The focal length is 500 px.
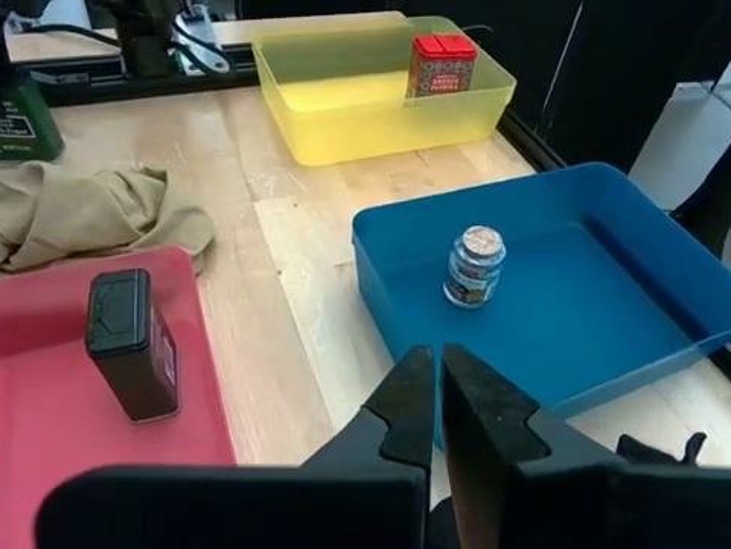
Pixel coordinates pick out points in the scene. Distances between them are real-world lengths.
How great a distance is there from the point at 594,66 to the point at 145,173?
4.797 ft

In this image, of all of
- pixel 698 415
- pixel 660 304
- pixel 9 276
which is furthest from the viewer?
pixel 660 304

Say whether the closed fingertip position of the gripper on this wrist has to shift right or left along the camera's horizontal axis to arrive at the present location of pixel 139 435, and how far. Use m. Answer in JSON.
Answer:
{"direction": "left", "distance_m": 0.156}

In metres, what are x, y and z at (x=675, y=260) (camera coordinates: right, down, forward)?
(0.252, -0.012, 0.387)

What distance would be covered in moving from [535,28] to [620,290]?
1.14 meters

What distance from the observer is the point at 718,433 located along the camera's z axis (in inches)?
13.23

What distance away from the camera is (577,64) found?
142.2cm

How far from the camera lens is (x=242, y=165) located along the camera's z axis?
19.54 inches

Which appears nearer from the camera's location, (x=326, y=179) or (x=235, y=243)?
(x=235, y=243)

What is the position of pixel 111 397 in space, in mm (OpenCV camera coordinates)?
(-166, 80, 326)

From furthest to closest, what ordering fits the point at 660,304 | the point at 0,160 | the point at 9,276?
the point at 0,160 > the point at 660,304 > the point at 9,276

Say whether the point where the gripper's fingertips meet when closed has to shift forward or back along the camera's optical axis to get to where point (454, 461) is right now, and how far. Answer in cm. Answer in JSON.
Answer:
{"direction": "back", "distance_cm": 2.5}

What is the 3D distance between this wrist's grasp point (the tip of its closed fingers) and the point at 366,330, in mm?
268

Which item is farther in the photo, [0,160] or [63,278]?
[0,160]

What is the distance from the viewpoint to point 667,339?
387mm

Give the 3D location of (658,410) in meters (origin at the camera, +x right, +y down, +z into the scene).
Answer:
(0.213, 0.099, 0.345)

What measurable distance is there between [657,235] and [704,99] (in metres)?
2.60

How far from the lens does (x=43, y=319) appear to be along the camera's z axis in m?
0.33

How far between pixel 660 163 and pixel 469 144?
1.83 metres

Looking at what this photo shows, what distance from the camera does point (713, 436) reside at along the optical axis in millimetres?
334

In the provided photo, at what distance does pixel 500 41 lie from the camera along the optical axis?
4.317ft

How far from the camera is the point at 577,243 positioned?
454mm

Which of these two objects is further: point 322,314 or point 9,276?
point 322,314

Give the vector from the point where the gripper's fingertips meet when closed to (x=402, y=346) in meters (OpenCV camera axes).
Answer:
(0.010, 0.028, 0.212)

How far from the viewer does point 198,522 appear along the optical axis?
0.04 metres

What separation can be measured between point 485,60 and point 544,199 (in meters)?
0.20

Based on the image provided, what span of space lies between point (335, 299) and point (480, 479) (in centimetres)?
32.6
